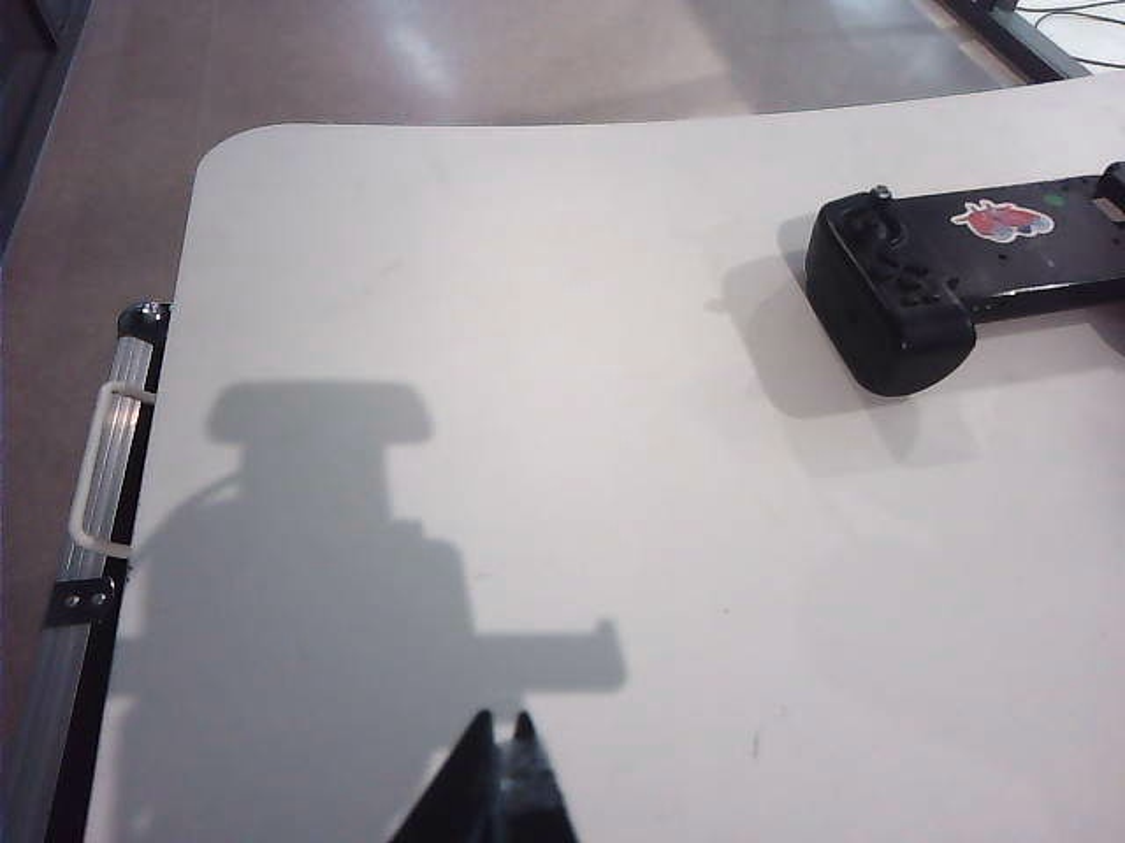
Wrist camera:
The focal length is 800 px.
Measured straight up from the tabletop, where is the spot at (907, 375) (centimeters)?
2.1
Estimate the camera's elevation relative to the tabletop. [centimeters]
27.8
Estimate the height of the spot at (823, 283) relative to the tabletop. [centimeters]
1.9
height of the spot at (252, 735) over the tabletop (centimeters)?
0.0
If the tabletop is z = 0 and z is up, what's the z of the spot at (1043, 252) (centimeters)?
2.9
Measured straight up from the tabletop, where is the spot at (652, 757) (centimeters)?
0.0
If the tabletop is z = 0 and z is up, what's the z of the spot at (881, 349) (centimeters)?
2.8
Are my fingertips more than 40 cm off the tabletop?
no
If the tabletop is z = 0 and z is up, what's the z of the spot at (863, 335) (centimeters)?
2.4
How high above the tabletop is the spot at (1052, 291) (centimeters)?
2.7
